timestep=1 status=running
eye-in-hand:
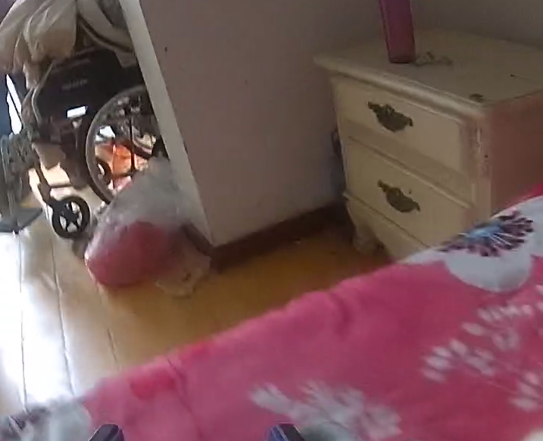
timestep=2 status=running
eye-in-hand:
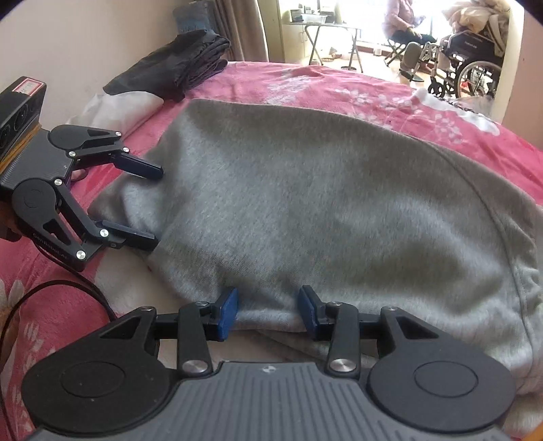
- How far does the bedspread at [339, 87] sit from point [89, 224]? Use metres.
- About 0.39 m
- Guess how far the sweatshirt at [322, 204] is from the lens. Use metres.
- About 0.20 m
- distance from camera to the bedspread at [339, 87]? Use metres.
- About 0.36 m
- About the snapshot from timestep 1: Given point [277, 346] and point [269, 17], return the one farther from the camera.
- Point [269, 17]
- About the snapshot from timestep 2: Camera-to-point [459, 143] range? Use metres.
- About 0.26 m
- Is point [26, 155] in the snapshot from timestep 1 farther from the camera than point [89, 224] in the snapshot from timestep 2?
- Yes
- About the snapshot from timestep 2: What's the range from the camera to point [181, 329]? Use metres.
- About 0.07 m
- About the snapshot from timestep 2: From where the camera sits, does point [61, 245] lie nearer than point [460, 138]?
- Yes
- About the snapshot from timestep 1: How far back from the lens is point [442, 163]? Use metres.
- About 0.99 m
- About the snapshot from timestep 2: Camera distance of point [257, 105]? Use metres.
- About 0.26 m
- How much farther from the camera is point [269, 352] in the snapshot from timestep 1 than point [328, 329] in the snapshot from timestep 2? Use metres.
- 0.47 m
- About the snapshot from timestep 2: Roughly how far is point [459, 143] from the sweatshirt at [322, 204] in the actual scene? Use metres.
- About 0.24 m
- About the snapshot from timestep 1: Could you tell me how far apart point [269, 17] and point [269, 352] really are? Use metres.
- About 1.02 m
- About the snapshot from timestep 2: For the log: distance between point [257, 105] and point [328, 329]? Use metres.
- About 0.25 m
